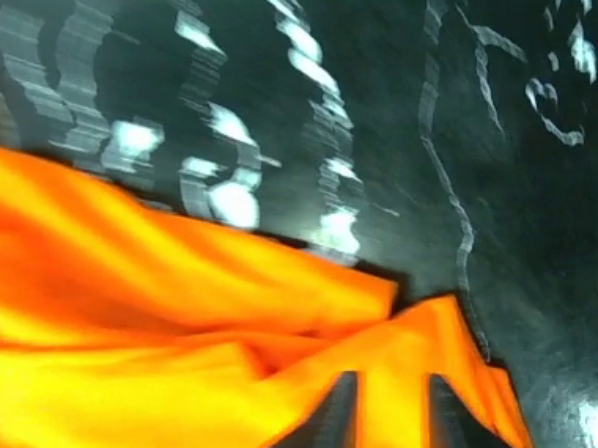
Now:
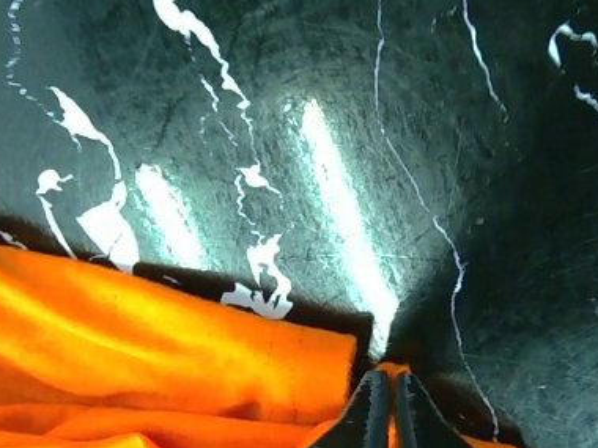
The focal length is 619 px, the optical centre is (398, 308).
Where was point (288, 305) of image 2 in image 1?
[355, 258]
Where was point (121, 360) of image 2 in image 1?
[232, 292]
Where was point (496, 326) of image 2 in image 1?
[491, 275]
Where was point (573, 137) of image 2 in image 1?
[542, 150]
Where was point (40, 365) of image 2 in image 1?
[172, 295]
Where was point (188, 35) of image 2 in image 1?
[318, 81]
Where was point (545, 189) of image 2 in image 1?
[525, 182]
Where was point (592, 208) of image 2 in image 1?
[553, 194]
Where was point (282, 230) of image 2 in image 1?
[359, 207]
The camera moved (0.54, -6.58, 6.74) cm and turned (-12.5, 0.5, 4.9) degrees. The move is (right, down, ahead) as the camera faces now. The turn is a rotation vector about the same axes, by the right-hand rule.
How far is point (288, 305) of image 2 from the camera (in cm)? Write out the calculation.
Same point in image 1: (355, 258)
Lens distortion: small
Without the rotation = (355, 258) rotated by (12.5, -0.5, -4.9) degrees = (337, 122)
Parallax in y = 122 - 305 = -183 px
Pixels from centre = 122 - 308 = -186 px
Depth = (focal length * move down - pixels from centre * move ahead) / parallax = (619 * (-6.58) - (-186) * 6.74) / (-183) = (-4073.02 - (-1253.64)) / (-183) = -2819.38 / (-183) = 15.4 cm
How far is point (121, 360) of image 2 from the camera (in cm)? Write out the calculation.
Same point in image 1: (232, 292)
Lens distortion: small
Without the rotation = (232, 292) rotated by (12.5, -0.5, -4.9) degrees = (215, 169)
Parallax in y = 169 - 360 = -191 px
Pixels from centre = 169 - 308 = -139 px
Depth = (focal length * move down - pixels from centre * move ahead) / parallax = (619 * (-6.58) - (-139) * 6.74) / (-191) = (-4073.02 - (-936.86)) / (-191) = -3136.16 / (-191) = 16.4 cm
